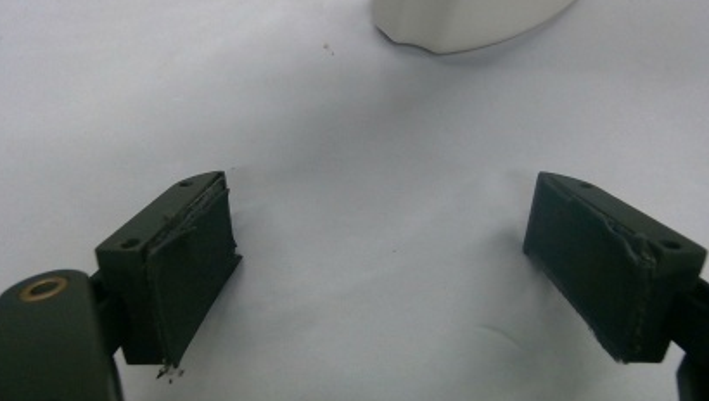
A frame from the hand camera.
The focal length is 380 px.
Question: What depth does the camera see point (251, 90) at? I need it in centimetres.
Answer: 12.6 cm

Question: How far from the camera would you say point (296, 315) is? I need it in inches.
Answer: 3.9 in

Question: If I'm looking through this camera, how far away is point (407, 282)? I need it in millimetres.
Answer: 101 mm

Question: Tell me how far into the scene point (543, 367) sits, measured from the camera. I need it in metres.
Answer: 0.093 m

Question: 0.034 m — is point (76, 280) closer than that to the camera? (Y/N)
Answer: N

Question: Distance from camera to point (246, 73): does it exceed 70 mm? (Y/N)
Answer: Y

